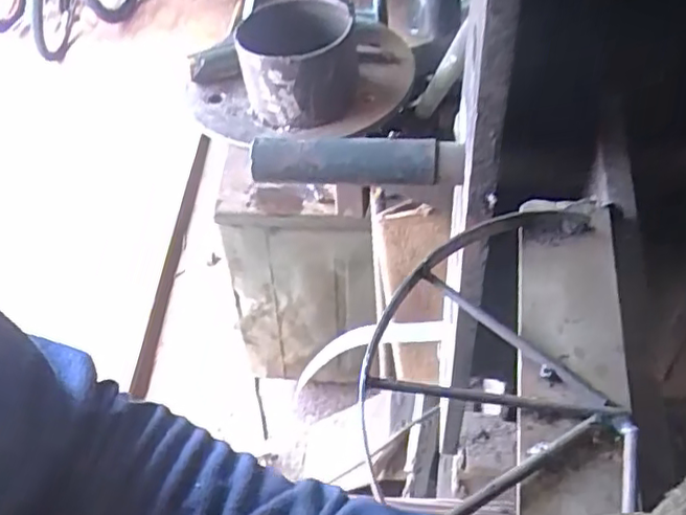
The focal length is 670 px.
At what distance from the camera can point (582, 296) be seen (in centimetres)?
34.0

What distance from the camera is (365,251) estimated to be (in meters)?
1.063

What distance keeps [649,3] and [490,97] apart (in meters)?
0.132

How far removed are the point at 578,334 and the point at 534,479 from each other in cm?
7.9

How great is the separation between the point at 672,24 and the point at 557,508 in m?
0.344

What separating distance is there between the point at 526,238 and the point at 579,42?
138 mm

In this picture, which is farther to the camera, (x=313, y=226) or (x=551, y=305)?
(x=313, y=226)

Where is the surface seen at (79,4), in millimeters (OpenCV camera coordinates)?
(-897, -861, 2261)

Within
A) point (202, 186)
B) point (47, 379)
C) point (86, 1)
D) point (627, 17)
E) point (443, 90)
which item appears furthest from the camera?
point (86, 1)

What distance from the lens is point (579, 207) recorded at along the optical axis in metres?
0.382

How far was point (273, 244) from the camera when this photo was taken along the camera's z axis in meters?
1.079

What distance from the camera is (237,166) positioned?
3.449ft

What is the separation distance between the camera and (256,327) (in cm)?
127.4

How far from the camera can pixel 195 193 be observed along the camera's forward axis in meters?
1.662

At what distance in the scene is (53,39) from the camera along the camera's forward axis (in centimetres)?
234.1

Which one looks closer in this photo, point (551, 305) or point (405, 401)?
point (551, 305)

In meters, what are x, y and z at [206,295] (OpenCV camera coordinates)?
(-0.326, 0.091, 1.588)

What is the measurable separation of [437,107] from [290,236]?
17.61 inches

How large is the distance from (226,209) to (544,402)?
807 mm

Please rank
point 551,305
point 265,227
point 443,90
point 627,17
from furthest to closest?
point 265,227 > point 443,90 > point 627,17 > point 551,305

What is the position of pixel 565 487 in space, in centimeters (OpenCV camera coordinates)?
(9.3, 9.6, 28.3)

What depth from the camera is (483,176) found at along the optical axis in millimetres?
420

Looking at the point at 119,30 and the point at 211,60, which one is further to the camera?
the point at 119,30
